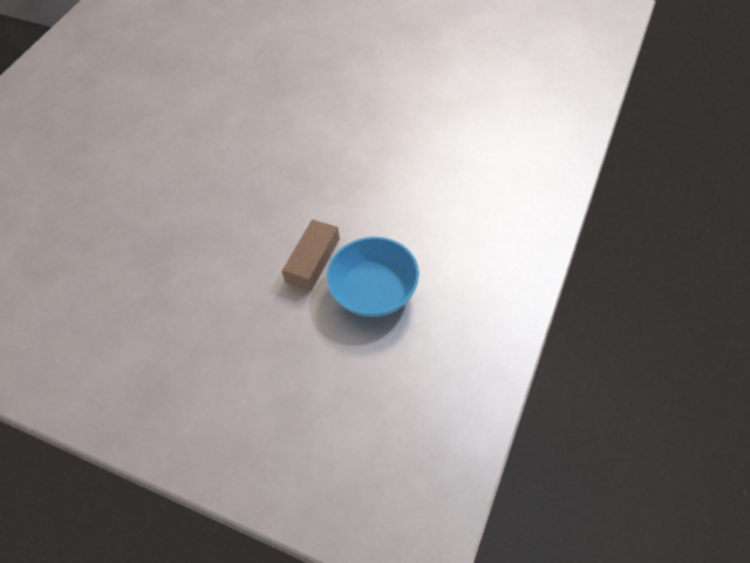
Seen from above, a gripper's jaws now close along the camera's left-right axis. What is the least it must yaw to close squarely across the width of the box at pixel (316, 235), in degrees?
27°

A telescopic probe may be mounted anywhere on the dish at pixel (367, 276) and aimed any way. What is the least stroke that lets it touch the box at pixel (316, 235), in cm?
1.3 centimeters

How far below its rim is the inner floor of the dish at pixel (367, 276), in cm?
2.0 centimeters

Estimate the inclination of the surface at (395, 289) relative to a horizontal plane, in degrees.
0°

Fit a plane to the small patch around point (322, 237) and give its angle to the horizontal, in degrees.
1°

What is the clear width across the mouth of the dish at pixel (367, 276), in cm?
7.7 centimeters

